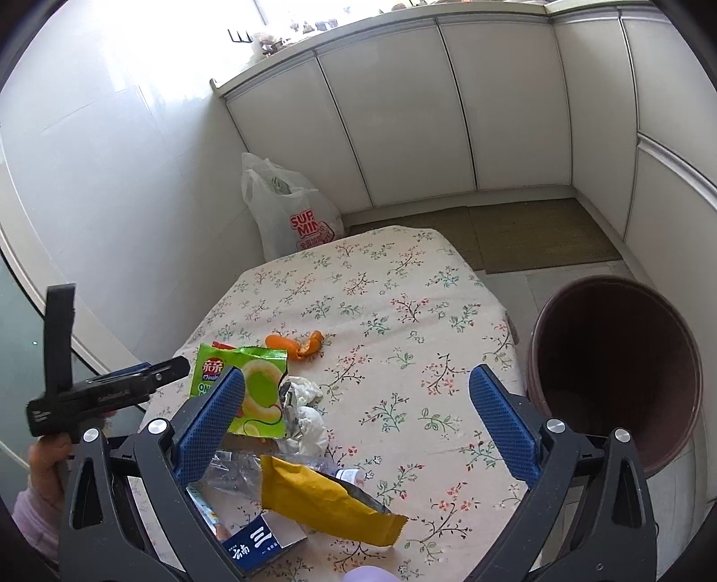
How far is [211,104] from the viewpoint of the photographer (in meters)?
0.726

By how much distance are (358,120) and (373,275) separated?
25.43 inches

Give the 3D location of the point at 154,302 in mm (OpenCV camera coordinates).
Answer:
(-524, 27, 571)

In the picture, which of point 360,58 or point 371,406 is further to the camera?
point 360,58

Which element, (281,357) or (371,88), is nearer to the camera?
(281,357)

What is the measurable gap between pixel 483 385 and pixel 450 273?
32.9cm

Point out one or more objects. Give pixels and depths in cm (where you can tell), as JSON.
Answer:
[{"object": "yellow wrapper", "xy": [326, 507], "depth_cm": 17.5}, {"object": "blue box", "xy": [255, 550]}, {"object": "green bag", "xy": [250, 393]}, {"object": "brown trash bin", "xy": [622, 363]}, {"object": "white shopping bag", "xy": [291, 214], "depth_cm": 88.9}]

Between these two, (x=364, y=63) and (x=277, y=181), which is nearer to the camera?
(x=364, y=63)

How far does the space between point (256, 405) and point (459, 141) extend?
93.5 centimetres

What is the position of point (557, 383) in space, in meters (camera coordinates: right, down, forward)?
(0.355, 0.163, 0.381)

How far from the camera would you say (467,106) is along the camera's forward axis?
27.28 inches

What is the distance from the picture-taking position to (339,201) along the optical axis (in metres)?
1.045

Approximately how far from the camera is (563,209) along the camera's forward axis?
800mm

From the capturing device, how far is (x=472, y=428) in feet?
0.774

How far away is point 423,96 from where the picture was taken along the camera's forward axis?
2.305 ft

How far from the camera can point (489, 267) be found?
739 millimetres

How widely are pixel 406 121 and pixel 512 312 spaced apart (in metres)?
0.675

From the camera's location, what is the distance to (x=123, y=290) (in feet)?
1.585
